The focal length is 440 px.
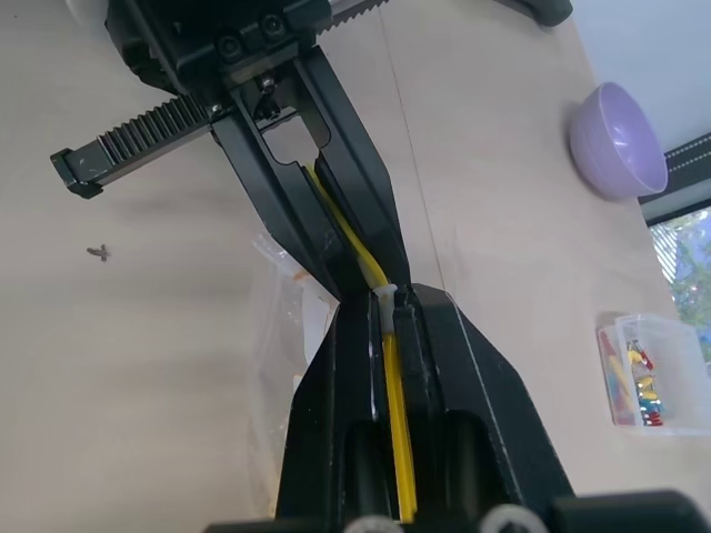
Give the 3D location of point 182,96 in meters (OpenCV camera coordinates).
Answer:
(-0.045, -0.046, 0.119)

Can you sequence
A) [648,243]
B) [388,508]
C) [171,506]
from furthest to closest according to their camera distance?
[648,243] → [171,506] → [388,508]

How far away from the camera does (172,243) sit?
0.635 ft

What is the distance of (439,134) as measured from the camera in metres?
0.330

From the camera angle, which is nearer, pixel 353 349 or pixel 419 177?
pixel 353 349

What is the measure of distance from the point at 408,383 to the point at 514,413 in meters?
0.015

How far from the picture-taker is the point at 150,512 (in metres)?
0.159

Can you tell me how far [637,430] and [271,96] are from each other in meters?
0.387

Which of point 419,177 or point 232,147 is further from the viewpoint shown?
point 419,177

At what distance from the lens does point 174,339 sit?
7.18 inches

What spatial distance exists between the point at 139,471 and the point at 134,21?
148mm

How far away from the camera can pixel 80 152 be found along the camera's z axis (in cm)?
12.3

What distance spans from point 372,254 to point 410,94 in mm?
247

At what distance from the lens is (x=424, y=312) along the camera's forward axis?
0.076 meters

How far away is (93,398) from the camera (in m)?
0.159

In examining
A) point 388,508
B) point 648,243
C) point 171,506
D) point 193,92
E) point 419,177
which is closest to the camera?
point 388,508

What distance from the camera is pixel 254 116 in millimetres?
124

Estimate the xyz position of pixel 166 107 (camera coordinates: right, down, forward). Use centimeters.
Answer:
(-5.0, -4.4, 12.0)

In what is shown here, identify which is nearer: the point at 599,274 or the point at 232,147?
the point at 232,147

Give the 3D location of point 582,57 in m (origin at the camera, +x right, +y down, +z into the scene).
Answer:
(0.302, -0.272, 0.563)

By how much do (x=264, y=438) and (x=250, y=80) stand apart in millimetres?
147

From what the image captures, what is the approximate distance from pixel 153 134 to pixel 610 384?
39.0cm

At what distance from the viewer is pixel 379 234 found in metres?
0.113
